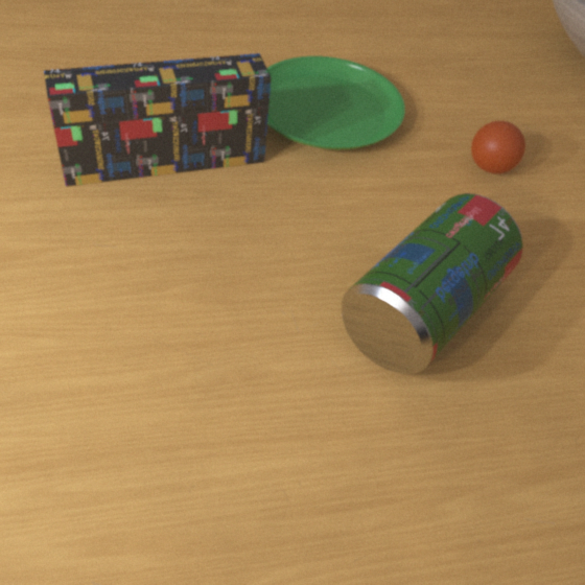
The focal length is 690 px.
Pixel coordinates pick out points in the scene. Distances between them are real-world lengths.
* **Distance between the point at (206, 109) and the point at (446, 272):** 0.217m
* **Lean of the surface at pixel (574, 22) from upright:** 30°
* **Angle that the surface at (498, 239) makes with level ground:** 36°
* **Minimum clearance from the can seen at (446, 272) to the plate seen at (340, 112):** 0.106m
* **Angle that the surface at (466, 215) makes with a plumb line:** 80°
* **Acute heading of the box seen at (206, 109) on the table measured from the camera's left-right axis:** 17°
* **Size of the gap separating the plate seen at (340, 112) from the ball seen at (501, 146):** 0.061m
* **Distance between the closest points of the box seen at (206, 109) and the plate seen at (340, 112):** 0.010m
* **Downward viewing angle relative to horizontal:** 49°
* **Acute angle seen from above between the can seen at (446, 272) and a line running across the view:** 50°
